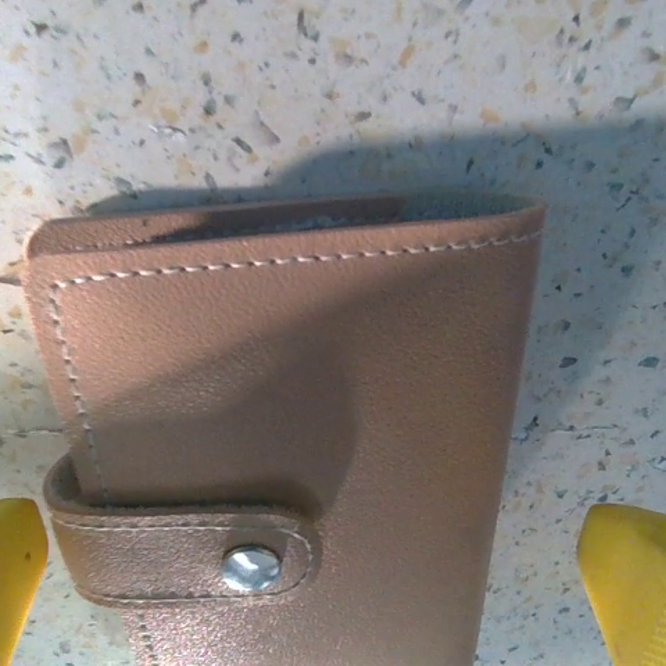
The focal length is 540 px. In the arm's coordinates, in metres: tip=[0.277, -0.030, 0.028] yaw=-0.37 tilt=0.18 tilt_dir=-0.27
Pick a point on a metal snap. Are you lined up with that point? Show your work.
Metal snap: pixel (250, 566)
Where the gripper would land: (309, 530)
Error right in the picture ≈ -0.010 m
Error up in the picture ≈ 0.005 m, after correcting for the viewing angle (in raw pixels, the point is below the landing spot)
Picture right, in the arm's axes = (cos(yaw), sin(yaw)) = (cos(-0.37), sin(-0.37)) = (0.932, -0.362)
Picture up, in the arm's axes = (-sin(yaw), cos(yaw)) = (0.362, 0.932)
Move = error right × picture right + error up × picture up = -0.010 × (0.932, -0.362) + 0.005 × (0.362, 0.932) = (-0.008, 0.008) m
New position = tip + move = (0.277, -0.030) + (-0.008, 0.008) = (0.269, -0.022) m
Distance to move = √((-0.008)² + 0.008²) = 0.011 m
Lined up (within 0.02 m)? 0.011 < 0.02, so yes
